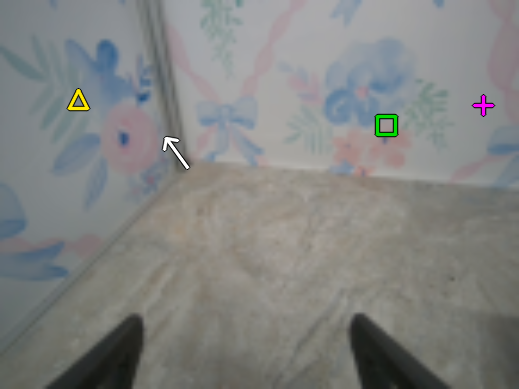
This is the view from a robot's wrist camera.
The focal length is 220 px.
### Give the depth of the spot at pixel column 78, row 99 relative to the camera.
About 28.8 cm

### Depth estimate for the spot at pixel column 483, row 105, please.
About 38.6 cm

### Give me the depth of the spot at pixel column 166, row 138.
About 47.3 cm

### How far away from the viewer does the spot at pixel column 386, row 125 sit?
About 42.5 cm

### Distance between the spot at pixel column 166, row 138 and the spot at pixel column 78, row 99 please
About 19.0 cm

